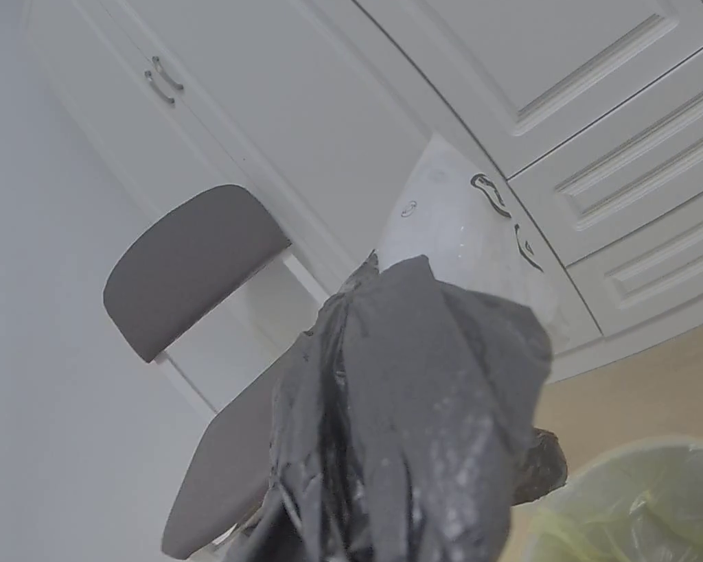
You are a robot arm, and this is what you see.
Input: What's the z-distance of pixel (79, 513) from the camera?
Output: 67.7 centimeters
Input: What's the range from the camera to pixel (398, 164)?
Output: 58.2 centimeters
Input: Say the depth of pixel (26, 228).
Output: 84.1 centimeters
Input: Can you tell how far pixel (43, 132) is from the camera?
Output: 96.5 centimeters
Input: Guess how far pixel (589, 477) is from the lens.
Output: 29.1 centimeters
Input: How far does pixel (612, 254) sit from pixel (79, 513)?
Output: 130.5 centimeters
